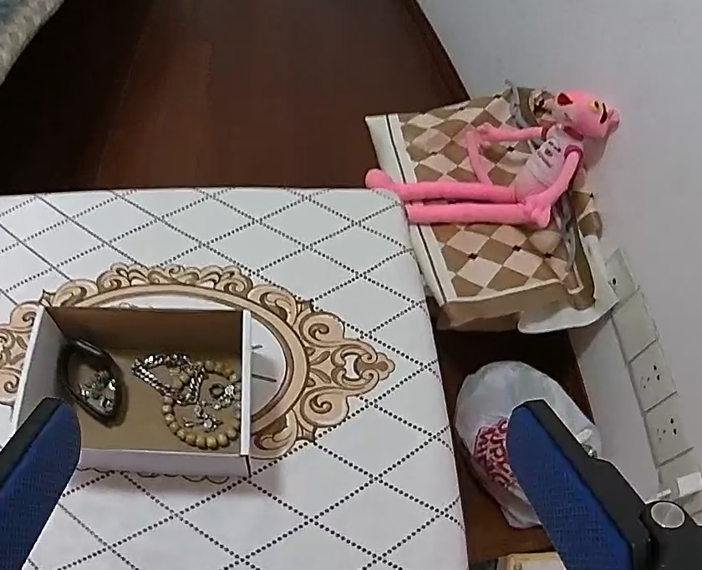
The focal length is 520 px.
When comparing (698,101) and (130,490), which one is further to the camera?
(698,101)

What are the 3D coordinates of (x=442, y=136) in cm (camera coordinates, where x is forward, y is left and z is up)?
(96.1, -18.1, 28.4)

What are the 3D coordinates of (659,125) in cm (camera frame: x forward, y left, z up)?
(63.8, -46.4, 22.4)

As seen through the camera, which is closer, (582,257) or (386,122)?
(582,257)

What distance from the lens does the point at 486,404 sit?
80.0cm

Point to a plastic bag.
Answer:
(495,430)

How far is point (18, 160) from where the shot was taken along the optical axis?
1111 mm

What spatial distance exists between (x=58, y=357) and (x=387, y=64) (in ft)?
4.646

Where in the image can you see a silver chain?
[163,366]

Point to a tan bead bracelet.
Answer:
[205, 433]

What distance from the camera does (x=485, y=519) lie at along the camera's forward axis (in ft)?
2.566

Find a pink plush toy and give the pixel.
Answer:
(514, 174)

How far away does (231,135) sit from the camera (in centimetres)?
124.5

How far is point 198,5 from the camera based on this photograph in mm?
1647

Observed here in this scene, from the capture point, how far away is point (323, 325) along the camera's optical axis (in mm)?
476

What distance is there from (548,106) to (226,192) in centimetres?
67.5

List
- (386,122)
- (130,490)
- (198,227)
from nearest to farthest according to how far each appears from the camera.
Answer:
(130,490), (198,227), (386,122)

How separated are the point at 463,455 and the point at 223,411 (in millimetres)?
521

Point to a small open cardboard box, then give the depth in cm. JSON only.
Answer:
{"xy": [163, 462], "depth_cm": 34.4}

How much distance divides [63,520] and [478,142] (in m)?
0.891

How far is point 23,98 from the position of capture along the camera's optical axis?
1251 millimetres

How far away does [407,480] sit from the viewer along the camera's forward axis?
403 mm
